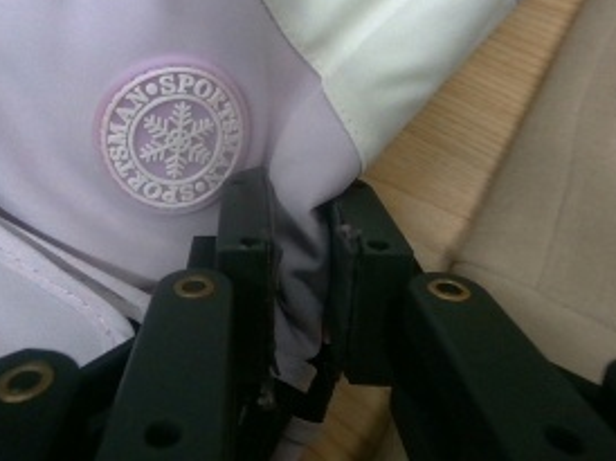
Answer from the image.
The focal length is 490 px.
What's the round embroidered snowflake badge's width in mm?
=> 25 mm.
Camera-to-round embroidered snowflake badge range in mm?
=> 87 mm.
